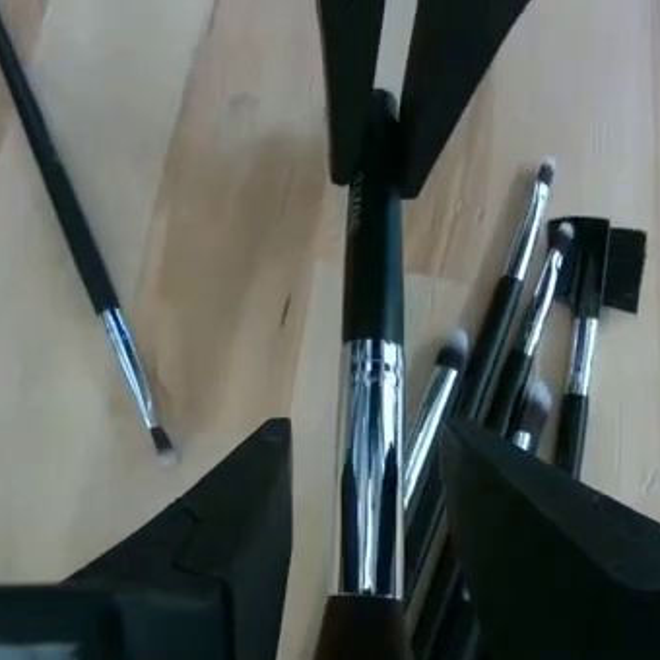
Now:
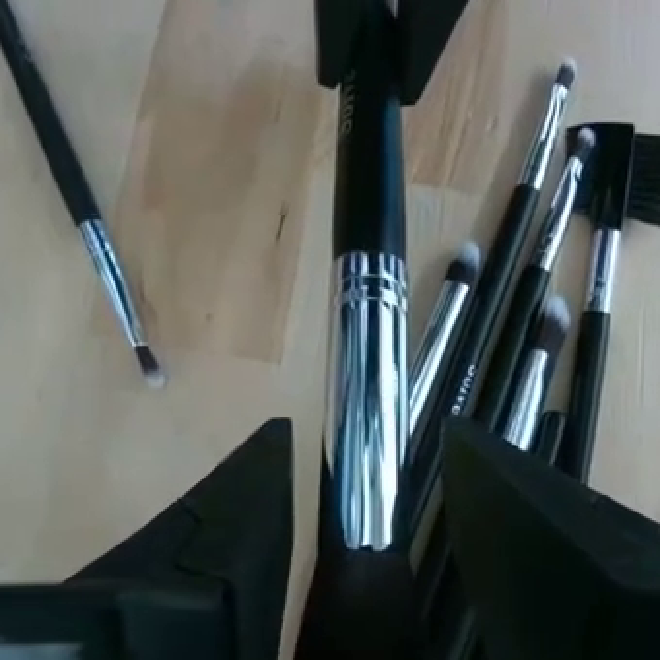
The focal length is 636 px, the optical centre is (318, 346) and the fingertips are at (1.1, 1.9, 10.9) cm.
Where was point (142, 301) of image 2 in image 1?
[157, 385]
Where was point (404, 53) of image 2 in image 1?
[408, 151]
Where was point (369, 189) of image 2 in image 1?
[372, 277]
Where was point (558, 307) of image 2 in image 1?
[540, 391]
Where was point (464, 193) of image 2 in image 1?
[454, 281]
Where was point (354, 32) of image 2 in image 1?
[362, 133]
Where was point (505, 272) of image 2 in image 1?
[492, 357]
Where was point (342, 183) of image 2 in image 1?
[350, 271]
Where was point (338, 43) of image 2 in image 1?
[350, 143]
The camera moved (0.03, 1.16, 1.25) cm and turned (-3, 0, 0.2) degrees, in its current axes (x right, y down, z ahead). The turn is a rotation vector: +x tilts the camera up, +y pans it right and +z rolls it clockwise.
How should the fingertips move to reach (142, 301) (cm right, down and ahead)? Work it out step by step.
In image 1: (157, 385)
Lens distortion: small
Corrected for the turn = (157, 385) rotated by (3, 0, -0.2) degrees = (157, 352)
Shift in y = 352 - 301 = 51 px
Pixels from centre = 352 - 346 = 6 px
Depth = (focal length * move down - pixels from centre * move ahead) / shift = (636 * 1.16 - 6 * 1.25) / 51 = (737.76 - 7.5) / 51 = 730.26 / 51 = 14.3 cm
Right of the camera = (x - centre x) * depth / focal length = (142 - 318) * 14.3 / 636 = -4.0 cm
Down from the camera = (y - centre y) * depth / focal length = (301 - 346) * 14.3 / 636 = -1.0 cm
Offset = (right, down, depth) - fingertips = (-4.0, -1.0, 14.3) - (1.1, 1.9, 10.9) = (-5.1, -2.9, 3.4) cm
Between the fingers? no
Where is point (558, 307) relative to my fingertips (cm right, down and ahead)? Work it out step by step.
In image 1: (540, 391)
Lens distortion: small
Corrected for the turn = (540, 391) rotated by (3, 0, -0.2) degrees = (540, 357)
Shift in y = 357 - 307 = 50 px
Pixels from centre = 357 - 346 = 11 px
Depth = (focal length * move down - pixels from centre * move ahead) / shift = (636 * 1.16 - 11 * 1.25) / 50 = (737.76 - 13.75) / 50 = 724.01 / 50 = 14.5 cm
Right of the camera = (x - centre x) * depth / focal length = (558 - 318) * 14.5 / 636 = 5.5 cm
Down from the camera = (y - centre y) * depth / focal length = (307 - 346) * 14.5 / 636 = -0.9 cm
Offset = (right, down, depth) - fingertips = (5.5, -0.9, 14.5) - (1.1, 1.9, 10.9) = (4.4, -2.8, 3.6) cm
Between the fingers? no
